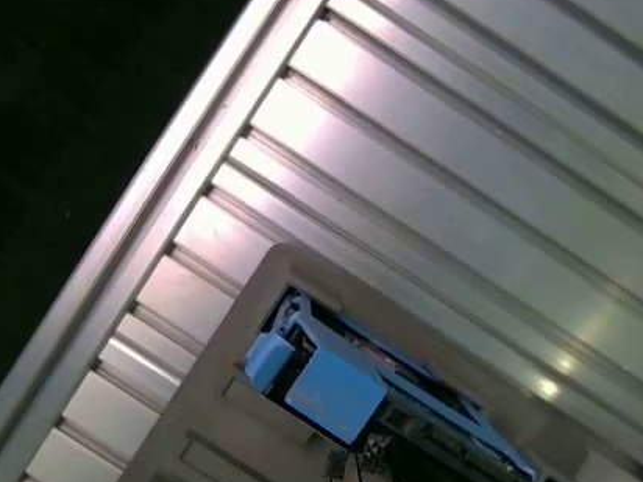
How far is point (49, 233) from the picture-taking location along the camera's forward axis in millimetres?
1142

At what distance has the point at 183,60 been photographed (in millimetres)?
1130

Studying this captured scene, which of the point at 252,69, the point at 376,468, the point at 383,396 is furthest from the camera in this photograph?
the point at 252,69

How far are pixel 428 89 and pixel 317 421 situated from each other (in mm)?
220

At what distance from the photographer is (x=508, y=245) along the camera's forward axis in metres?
0.354

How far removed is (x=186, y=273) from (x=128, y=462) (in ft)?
0.365

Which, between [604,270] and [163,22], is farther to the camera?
[163,22]

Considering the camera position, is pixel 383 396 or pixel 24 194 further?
pixel 24 194

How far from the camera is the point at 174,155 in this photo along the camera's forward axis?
34.8 centimetres

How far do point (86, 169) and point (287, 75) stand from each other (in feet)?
2.918

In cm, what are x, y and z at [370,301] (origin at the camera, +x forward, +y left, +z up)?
(34.9, -2.8, -3.4)

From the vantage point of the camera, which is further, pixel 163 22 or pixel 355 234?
pixel 163 22

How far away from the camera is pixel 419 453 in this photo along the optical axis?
202 mm

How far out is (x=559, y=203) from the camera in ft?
1.159

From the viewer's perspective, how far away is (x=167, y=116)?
3.717 feet

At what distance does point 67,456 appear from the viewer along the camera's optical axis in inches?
13.92

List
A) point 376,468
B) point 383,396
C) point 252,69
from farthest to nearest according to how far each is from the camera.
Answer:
1. point 252,69
2. point 383,396
3. point 376,468

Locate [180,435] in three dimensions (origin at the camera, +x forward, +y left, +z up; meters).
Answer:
(0.345, 0.079, -0.109)

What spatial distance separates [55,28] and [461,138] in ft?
3.359

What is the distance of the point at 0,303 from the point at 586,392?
108.9cm

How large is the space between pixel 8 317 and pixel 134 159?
379 millimetres

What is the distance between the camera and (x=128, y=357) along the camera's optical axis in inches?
13.90

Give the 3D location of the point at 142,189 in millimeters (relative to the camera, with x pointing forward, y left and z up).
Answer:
(349, 101, 29)
